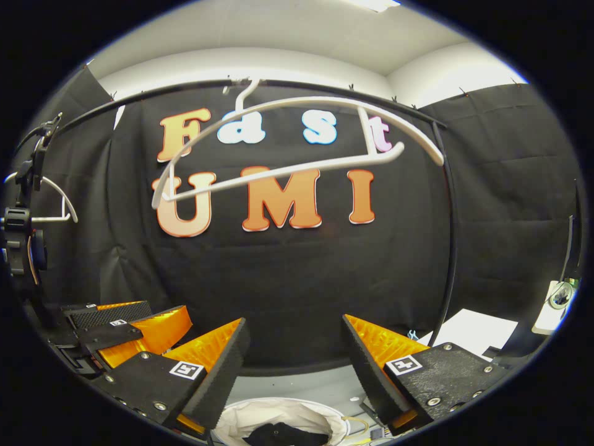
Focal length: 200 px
Operator: Judging by depth only, is the surface at 344,122 nearer to the viewer than the surface at 249,109? Answer yes or no.
Robot: no
Operator: Tell me the distance between the camera and the surface at 250,148. In cm, please. Digits only.
Robot: 88
Operator: Find the distance between the surface at 175,266 and the camera. In cm, please. Digits only.
Robot: 77
